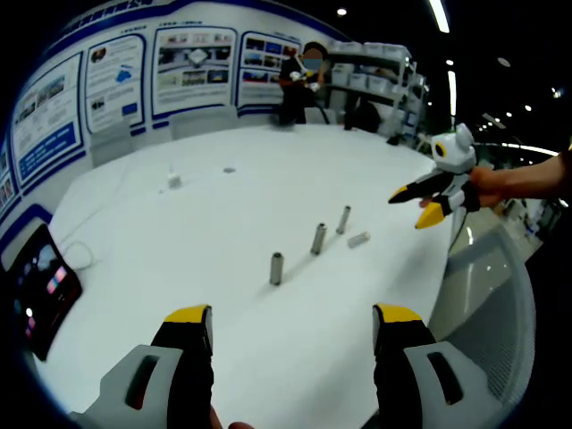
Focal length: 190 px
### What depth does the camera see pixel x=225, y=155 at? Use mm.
around 632 millimeters

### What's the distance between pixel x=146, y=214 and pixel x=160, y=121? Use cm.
around 181.5 centimeters

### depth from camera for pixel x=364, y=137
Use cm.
around 131.8 centimeters

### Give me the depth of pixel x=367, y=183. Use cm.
around 56.7 centimeters

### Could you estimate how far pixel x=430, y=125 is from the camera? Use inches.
around 153.5 inches

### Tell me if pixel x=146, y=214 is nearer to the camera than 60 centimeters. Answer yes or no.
yes

